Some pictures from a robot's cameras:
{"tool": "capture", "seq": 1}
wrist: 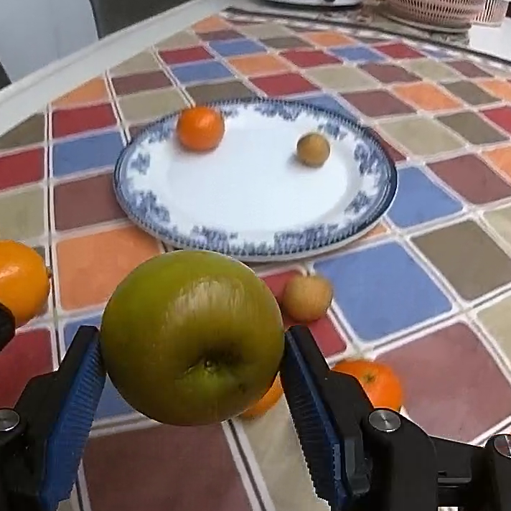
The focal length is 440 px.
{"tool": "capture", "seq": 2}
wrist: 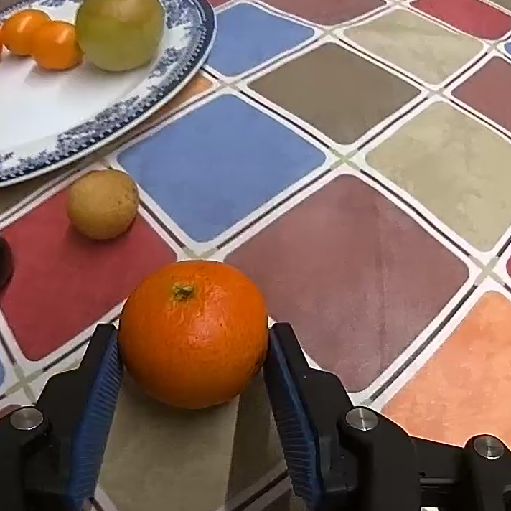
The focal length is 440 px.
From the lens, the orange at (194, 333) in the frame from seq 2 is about 4 inches away.
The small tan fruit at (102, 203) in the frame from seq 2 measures 1 inch across.
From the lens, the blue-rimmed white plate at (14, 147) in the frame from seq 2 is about 8 inches away.
